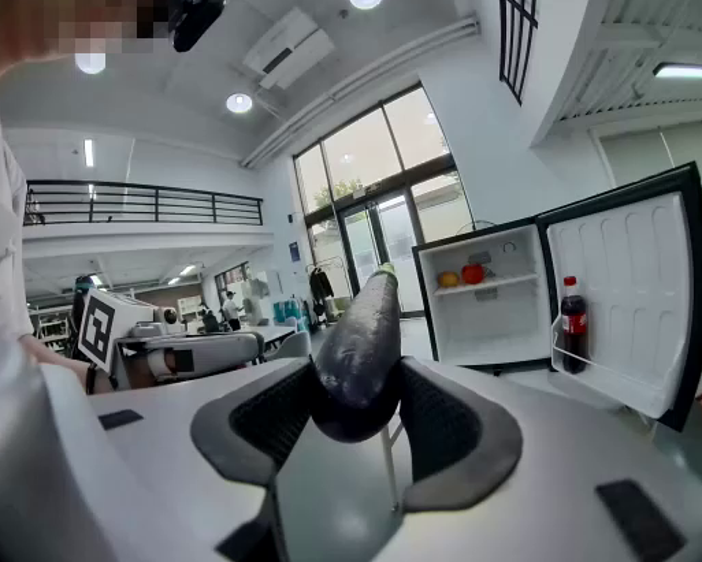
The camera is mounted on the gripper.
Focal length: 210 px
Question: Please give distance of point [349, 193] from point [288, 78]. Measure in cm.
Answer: My estimate is 269.4 cm.

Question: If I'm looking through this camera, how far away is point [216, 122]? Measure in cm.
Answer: 358.4 cm from the camera.

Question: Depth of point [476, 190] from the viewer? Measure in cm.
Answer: It's roughly 262.0 cm from the lens.

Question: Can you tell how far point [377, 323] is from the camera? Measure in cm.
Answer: The camera is 11.8 cm from point [377, 323].

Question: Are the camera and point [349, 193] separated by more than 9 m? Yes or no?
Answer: No.

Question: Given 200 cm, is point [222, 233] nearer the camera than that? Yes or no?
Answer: No.

